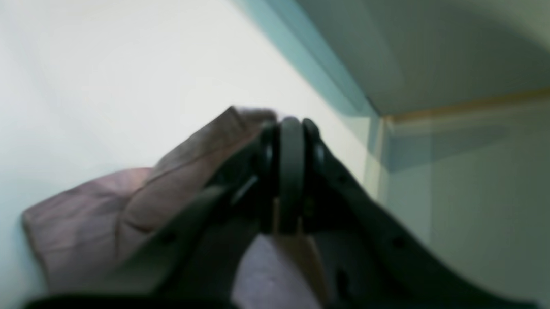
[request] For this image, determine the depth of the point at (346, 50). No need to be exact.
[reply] 53 centimeters
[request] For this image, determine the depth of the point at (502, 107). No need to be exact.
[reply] 56 centimeters
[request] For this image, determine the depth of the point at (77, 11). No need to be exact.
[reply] 24 centimeters
